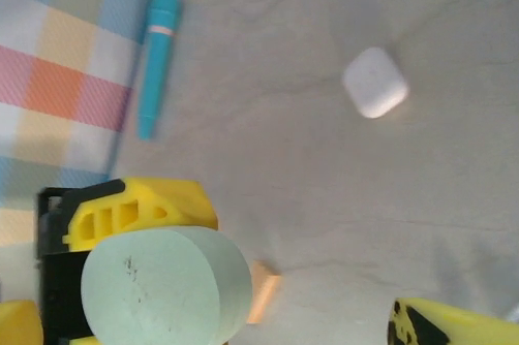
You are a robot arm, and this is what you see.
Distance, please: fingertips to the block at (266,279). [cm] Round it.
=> 32 cm.
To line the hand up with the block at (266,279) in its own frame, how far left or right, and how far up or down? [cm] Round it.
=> 6 cm to the right and 21 cm down.
